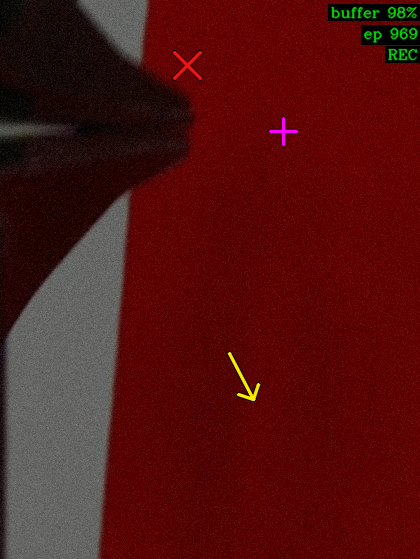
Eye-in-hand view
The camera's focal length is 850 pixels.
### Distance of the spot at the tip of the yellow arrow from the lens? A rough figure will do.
approximately 8 inches

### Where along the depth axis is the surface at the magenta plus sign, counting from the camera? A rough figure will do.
approximately 8 inches

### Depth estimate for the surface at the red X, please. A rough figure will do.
approximately 9 inches

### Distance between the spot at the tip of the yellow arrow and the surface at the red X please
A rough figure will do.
approximately 3 inches

